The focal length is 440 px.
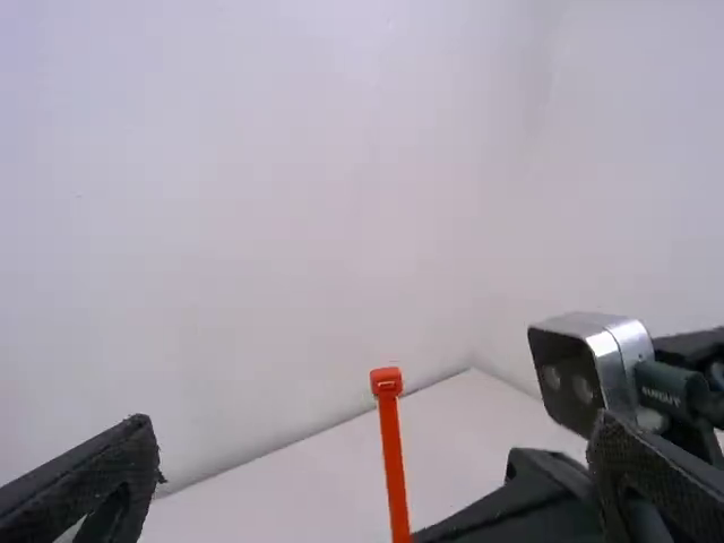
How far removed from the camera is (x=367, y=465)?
637mm

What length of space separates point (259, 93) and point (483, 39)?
431mm

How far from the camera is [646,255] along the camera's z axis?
2.622 ft

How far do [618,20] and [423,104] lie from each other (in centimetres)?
45.1

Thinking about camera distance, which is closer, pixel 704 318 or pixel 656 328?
pixel 704 318

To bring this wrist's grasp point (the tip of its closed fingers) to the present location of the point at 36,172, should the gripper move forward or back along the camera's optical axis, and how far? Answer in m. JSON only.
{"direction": "forward", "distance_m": 0.263}

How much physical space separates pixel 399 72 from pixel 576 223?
491 millimetres

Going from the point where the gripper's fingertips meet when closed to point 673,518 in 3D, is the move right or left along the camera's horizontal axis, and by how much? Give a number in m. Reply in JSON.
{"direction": "right", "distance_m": 0.048}

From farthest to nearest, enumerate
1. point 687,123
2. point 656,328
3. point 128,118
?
1. point 656,328
2. point 687,123
3. point 128,118

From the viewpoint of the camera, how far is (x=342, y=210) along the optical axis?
607 mm

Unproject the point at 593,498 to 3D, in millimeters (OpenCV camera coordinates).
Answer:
(78, 78, 153)

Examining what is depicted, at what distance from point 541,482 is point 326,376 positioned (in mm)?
546

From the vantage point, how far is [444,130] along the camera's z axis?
0.715 m

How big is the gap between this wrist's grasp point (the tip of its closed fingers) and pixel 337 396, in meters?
0.651

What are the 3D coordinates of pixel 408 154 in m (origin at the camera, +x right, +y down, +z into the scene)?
(0.056, -0.184, 0.671)

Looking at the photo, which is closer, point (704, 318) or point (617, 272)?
point (704, 318)

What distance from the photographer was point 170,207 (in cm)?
44.2

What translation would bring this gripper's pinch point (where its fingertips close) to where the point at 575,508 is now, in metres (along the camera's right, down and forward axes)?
(0.069, 0.045, 0.054)

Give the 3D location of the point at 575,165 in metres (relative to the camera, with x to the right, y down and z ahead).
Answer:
(0.404, -0.218, 0.871)

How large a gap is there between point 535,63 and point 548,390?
85.0 cm

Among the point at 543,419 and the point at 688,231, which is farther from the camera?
the point at 543,419

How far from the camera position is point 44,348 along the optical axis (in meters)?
0.397

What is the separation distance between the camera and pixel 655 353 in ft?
0.474

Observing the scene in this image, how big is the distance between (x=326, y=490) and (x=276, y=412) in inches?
5.05

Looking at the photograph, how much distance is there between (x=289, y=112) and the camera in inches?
19.93

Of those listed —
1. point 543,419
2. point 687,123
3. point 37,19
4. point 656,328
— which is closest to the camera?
point 37,19

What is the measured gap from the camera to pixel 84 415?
1.443ft
